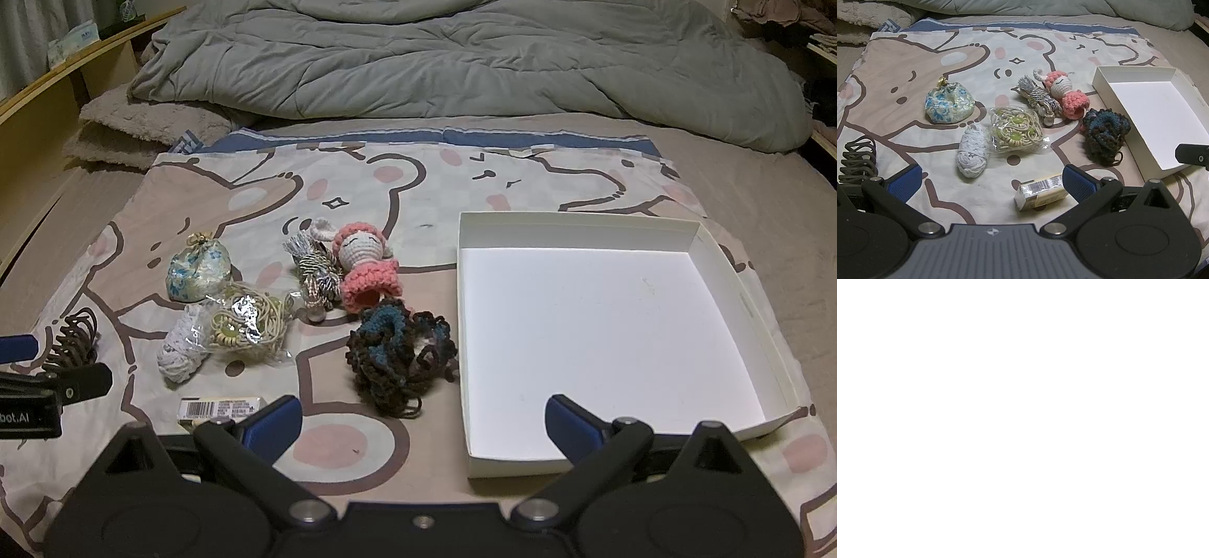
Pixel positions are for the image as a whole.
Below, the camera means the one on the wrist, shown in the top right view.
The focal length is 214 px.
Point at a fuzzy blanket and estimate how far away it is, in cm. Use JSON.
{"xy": [850, 19], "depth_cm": 53.7}
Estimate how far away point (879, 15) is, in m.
0.582
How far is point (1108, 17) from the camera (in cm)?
77.1
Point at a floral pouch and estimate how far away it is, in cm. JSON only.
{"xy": [949, 103], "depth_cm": 37.7}
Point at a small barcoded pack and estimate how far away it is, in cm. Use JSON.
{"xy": [1040, 192], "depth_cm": 23.9}
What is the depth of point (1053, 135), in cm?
36.0
